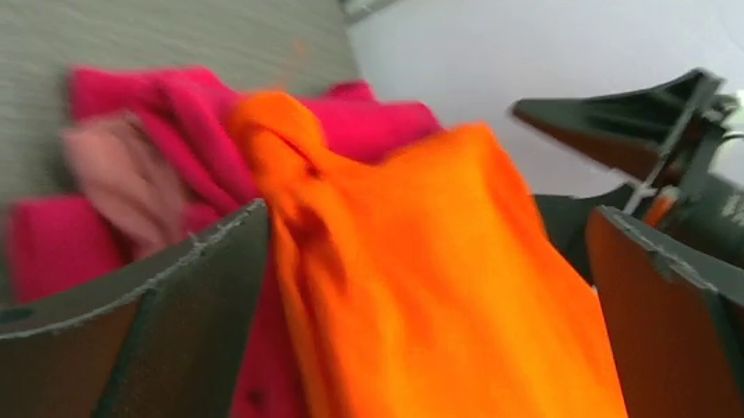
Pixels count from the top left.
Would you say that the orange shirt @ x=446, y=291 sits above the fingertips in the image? No.
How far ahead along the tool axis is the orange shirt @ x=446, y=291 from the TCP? About 9 mm, forward only.
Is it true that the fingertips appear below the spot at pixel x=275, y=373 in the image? No.
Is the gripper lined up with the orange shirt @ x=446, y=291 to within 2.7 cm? No.
